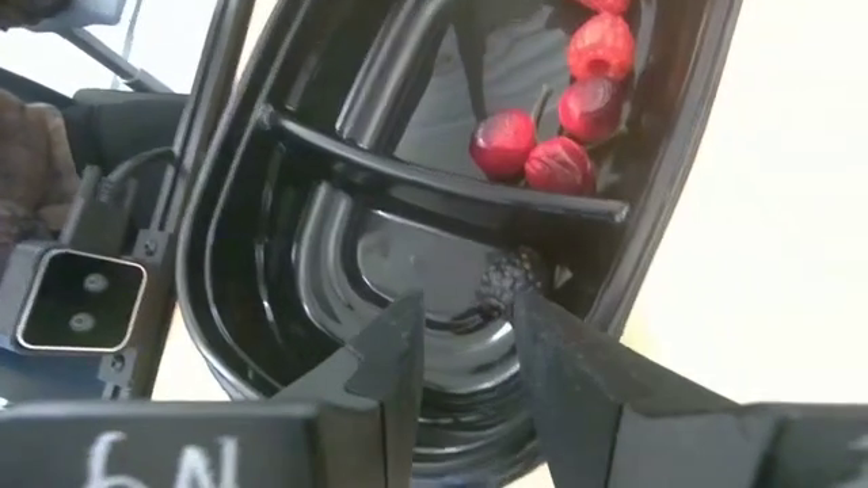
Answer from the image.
The correct sideways move for the gripper to avoid the red cherry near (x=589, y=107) is to the left.
From the camera's view, the red raspberry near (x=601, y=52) is located, with respect to the hand, on the right.
